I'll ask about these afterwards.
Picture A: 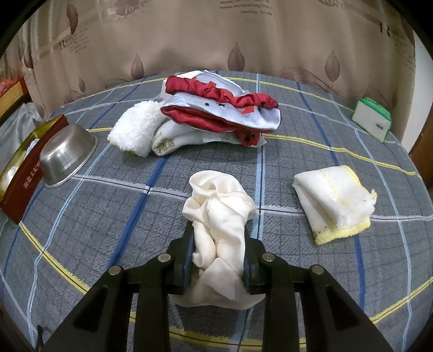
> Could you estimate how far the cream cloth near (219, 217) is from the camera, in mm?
I'd say 94 mm.
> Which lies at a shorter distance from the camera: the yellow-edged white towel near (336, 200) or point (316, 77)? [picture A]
The closer one is the yellow-edged white towel near (336, 200).
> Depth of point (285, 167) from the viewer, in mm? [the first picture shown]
170 mm from the camera.
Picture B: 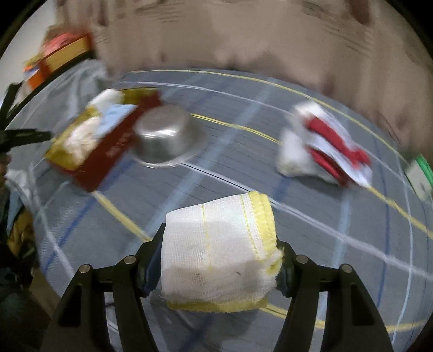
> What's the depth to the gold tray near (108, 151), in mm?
The depth is 211 mm.
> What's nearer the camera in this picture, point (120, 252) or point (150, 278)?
Point (150, 278) is nearer.
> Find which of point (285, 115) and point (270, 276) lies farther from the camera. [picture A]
Point (285, 115) is further away.
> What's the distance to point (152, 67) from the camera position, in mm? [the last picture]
Roughly 536 mm.
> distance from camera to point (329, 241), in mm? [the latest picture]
Roughly 158 mm.
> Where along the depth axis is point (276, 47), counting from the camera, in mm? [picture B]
Approximately 306 mm.
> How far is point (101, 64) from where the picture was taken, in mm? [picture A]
344 mm.
